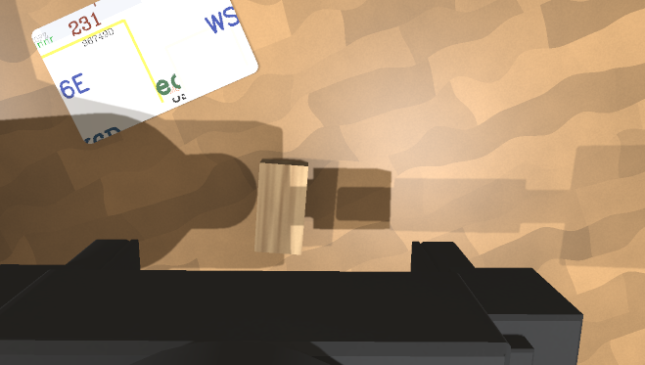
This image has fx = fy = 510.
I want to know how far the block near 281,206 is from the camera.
0.22m, roughly.
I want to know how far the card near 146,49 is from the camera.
0.22m, roughly.
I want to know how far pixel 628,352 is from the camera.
0.25m, roughly.
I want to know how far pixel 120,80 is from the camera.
0.22m, roughly.
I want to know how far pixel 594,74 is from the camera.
0.23m, roughly.
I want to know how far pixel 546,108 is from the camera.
0.23m, roughly.
